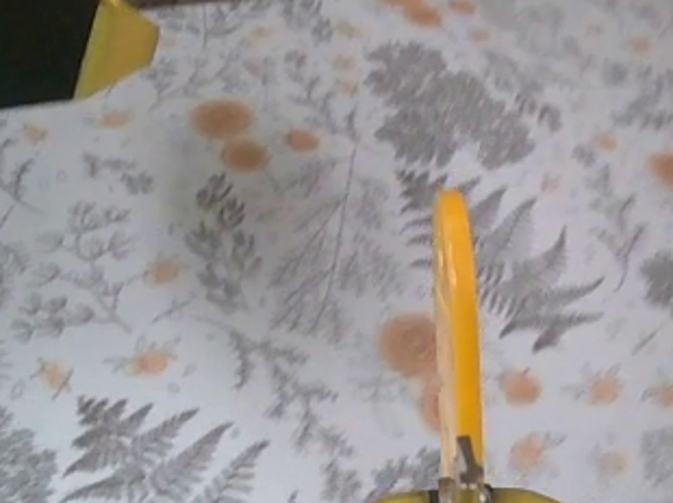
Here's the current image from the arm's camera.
nearer of the yellow key seen at x=452, y=317 and the surface at x=669, y=59: the yellow key seen at x=452, y=317
closer to viewer the surface at x=44, y=42 vs the surface at x=144, y=226: the surface at x=44, y=42
closer to camera (the surface at x=333, y=122 vs the surface at x=133, y=57): the surface at x=133, y=57
